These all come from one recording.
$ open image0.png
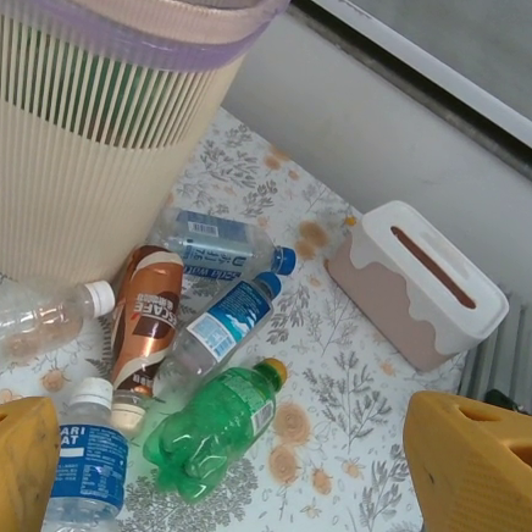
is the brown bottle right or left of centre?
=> left
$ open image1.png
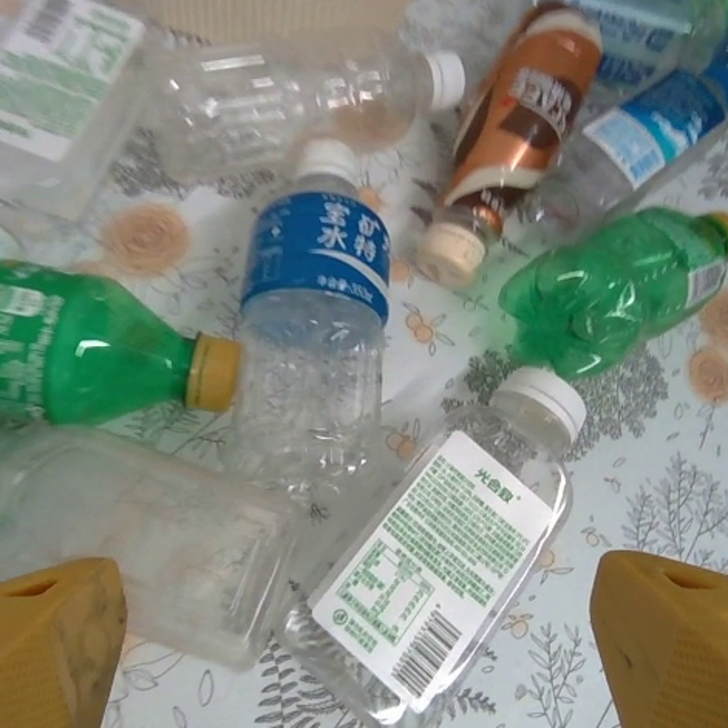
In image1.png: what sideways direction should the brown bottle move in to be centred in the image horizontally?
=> left
